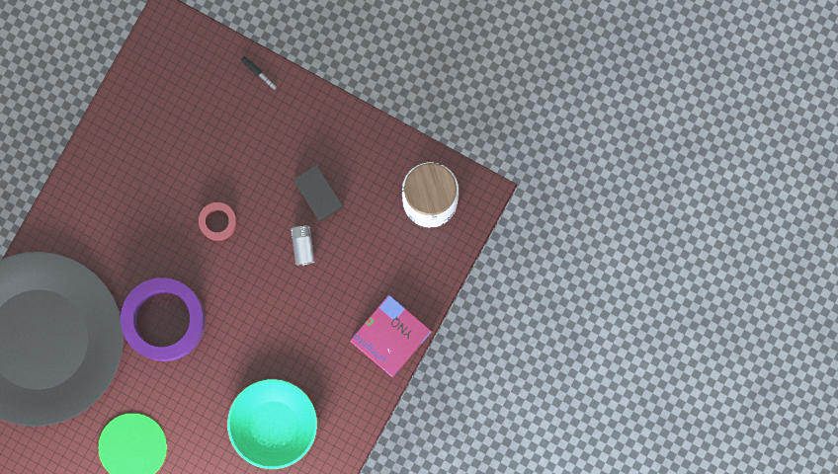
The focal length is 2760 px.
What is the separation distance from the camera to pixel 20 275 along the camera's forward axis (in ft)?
12.254

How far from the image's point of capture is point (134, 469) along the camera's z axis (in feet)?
12.203

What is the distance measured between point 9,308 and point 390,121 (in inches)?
22.66

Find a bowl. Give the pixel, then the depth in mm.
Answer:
[272, 424], 3724 mm

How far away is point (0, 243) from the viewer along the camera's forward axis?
4.364 m

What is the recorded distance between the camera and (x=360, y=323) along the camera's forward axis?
147.23 inches

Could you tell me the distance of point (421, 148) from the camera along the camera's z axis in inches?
148.04

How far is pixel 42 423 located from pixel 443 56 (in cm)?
102.2

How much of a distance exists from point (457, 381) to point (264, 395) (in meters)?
0.677

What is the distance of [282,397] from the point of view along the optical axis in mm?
3722

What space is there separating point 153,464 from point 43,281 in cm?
28.9

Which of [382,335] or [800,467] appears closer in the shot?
[382,335]

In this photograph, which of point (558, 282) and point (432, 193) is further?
point (558, 282)

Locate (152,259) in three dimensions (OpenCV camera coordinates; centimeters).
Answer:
(-36.1, 3.0, 374.8)

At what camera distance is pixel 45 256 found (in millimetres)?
3728

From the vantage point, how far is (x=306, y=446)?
3693mm

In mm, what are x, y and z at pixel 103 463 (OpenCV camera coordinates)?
(-425, 305, 3720)
